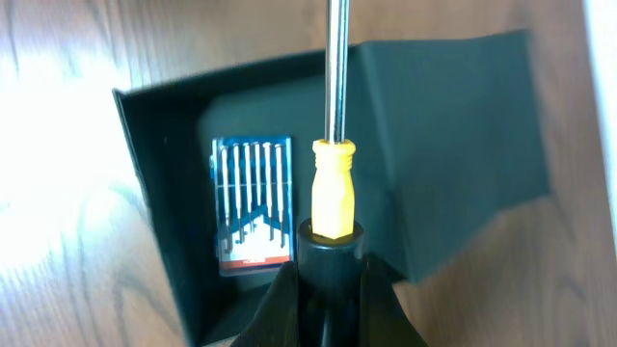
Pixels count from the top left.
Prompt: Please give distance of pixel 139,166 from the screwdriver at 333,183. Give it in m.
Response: 0.183 m

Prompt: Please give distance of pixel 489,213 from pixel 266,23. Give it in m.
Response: 0.313 m

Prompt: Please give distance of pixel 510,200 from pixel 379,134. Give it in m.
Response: 0.227 m

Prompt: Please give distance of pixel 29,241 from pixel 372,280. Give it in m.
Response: 0.328 m

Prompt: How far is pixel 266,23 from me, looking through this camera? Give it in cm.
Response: 29.7 cm

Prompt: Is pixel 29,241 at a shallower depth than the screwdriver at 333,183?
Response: No

